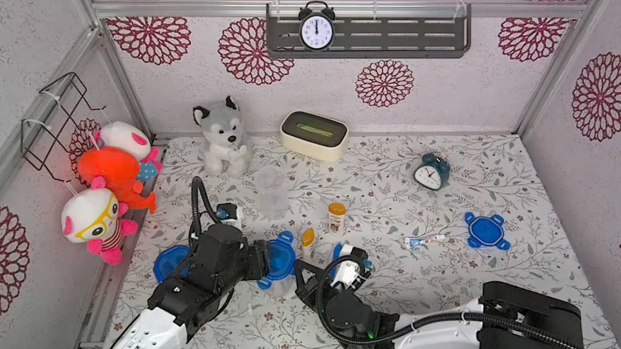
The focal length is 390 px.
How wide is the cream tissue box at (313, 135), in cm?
13.9
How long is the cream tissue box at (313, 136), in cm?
21.4
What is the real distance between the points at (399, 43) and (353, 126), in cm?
36.2
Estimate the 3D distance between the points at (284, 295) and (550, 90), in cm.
92.9
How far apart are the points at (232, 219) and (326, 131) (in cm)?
53.4
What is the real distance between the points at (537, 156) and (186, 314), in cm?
110.6
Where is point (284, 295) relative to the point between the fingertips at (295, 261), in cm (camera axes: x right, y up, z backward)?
-3.1, -10.1, -10.3
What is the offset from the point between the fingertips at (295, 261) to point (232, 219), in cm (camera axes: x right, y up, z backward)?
-11.1, 9.6, 8.8
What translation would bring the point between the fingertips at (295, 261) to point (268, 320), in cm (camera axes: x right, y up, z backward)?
-6.5, -14.7, -7.1
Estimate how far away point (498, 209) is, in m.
1.07
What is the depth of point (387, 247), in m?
0.99
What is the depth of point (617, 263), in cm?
89.4
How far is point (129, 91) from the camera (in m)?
1.12
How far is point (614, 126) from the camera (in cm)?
90.4
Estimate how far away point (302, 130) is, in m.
1.18
